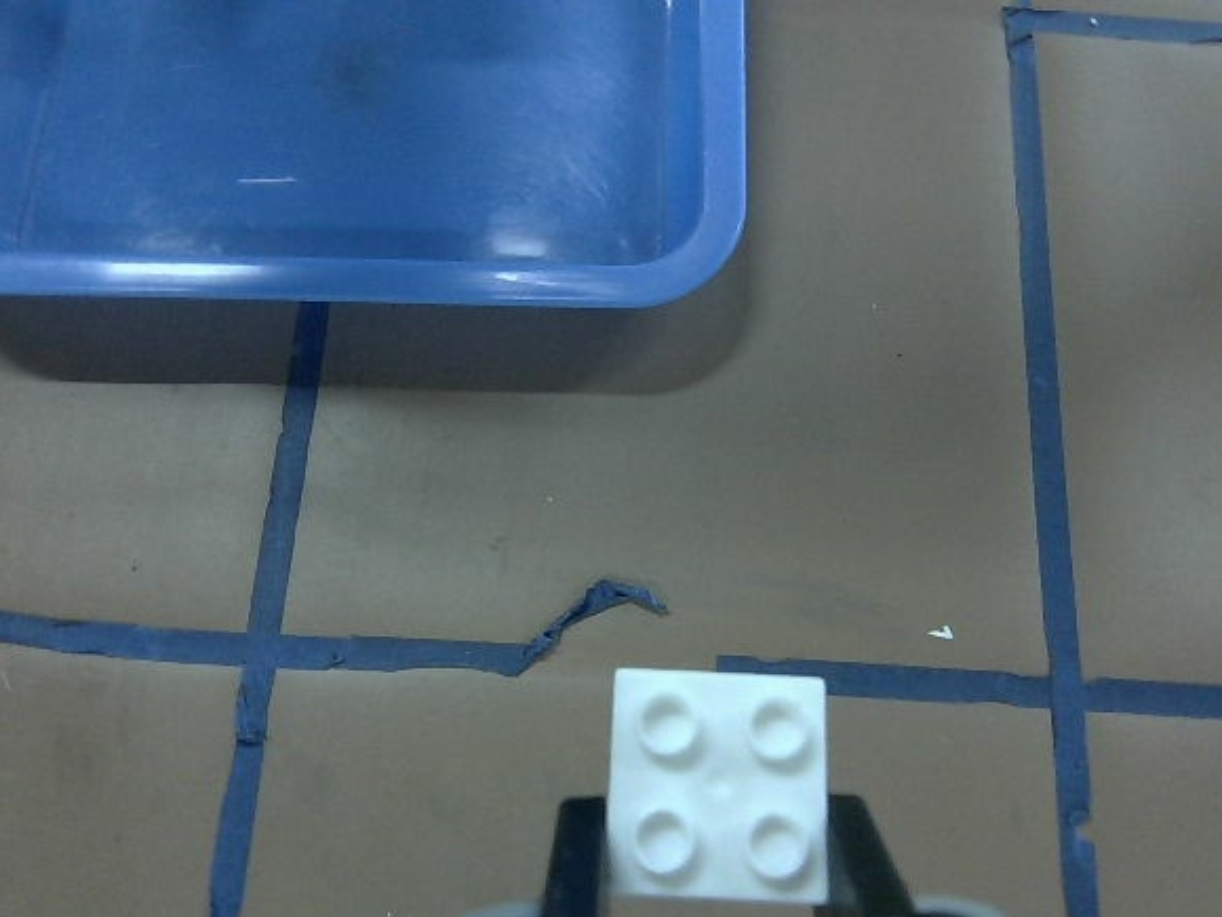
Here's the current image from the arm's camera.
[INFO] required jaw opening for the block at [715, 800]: 3.1 centimeters.
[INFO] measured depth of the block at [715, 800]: 14.1 centimeters.
